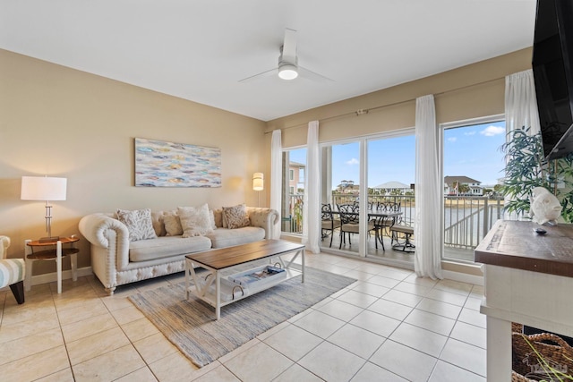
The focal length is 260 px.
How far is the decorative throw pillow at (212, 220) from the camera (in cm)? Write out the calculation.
Endpoints: (210, 208), (214, 229)
Physical span ≈ 37.5 cm
Span in the image = √((214 - 210)² + (229 - 208)²) = 21 px
Distance = focal length · physical span / span in the image = 260 · 37.5 / 21 = 464.3 cm
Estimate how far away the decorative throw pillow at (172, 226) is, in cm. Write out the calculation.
Endpoints: (172, 213), (172, 236)
Physical span ≈ 34.2 cm
Span in the image = 236 - 213 = 23 px
Distance = focal length · physical span / span in the image = 260 · 34.2 / 23 = 386.6 cm
